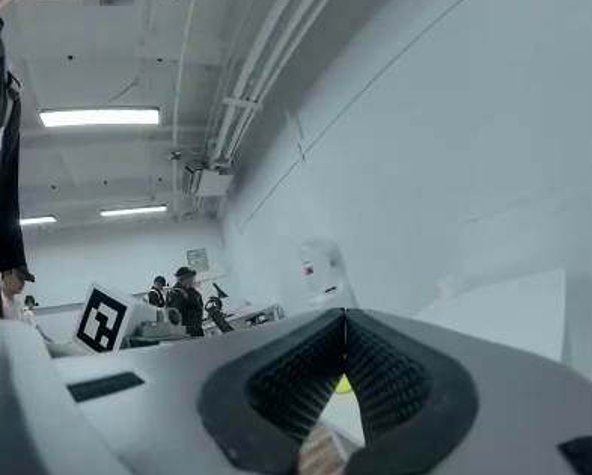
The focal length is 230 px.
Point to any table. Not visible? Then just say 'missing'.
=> x=515, y=306
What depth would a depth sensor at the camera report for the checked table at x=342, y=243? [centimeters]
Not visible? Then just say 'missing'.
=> missing
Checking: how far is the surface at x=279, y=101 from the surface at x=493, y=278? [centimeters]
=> As the crow flies, the surface at x=279, y=101 to the surface at x=493, y=278 is 237 cm.
